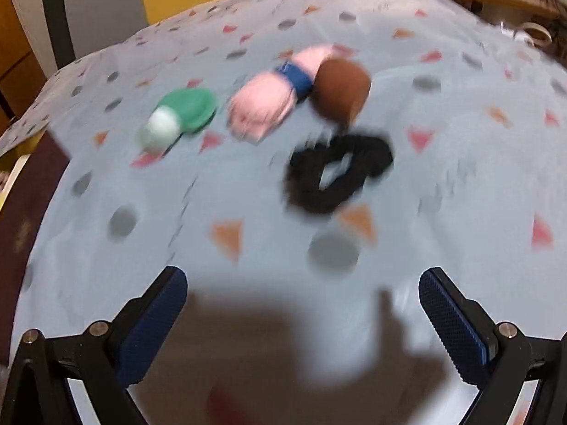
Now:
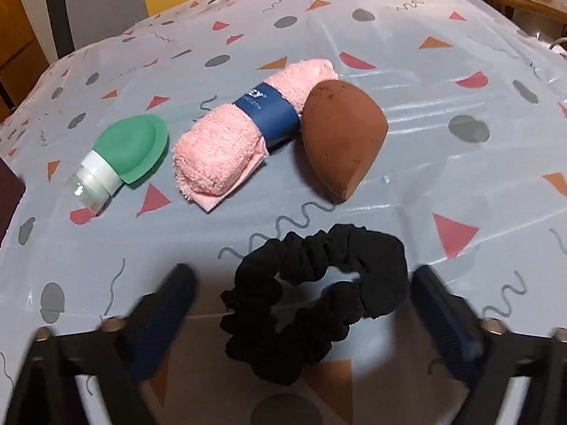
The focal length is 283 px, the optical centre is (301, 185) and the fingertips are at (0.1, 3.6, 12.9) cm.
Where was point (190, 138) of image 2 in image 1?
[244, 92]
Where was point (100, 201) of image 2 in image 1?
[164, 147]
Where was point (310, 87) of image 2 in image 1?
[318, 63]
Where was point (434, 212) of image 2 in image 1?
[407, 129]
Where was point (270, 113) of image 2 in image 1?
[294, 77]
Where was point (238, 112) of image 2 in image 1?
[275, 76]
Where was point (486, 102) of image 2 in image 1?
[441, 68]
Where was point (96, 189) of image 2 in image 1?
[163, 137]
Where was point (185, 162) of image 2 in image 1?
[243, 106]
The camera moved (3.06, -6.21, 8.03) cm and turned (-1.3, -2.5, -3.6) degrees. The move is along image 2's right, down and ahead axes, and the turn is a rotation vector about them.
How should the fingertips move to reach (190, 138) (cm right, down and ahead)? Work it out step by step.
Same point in image 1: (244, 92)
Lens distortion: small
With the camera's turn undone = (244, 92) rotated by (1.3, 2.5, 3.6) degrees = (262, 83)
Disparity in x = 262 − 190 = 72 px
Pixels from centre = 262 − 301 = -39 px
Depth = (focal length × move right − pixels from centre × move ahead) ÷ disparity = (283 × 3.06 − (-39) × 8.03) ÷ 72 = (865.98 − (-313.17)) ÷ 72 = 1179.15 ÷ 72 = 16.4 cm
Right of the camera ≈ -6.9 cm
Down from the camera ≈ -2.9 cm
From the fingertips = (right, down, depth) − fingertips = (-6.9, -2.9, 16.4) − (0.1, 3.6, 12.9) = (-7.0, -6.5, 3.5) cm
Between the fingers? no
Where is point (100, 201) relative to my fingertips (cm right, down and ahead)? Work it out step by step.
Same point in image 1: (164, 147)
Lens distortion: too large to triangulate
Depth ≈ 16.5 cm
Right of the camera ≈ -14.5 cm
Down from the camera ≈ 1.1 cm
From the fingertips = (right, down, depth) − fingertips = (-14.5, 1.1, 16.5) − (0.1, 3.6, 12.9) = (-14.6, -2.5, 3.6) cm
Between the fingers? no
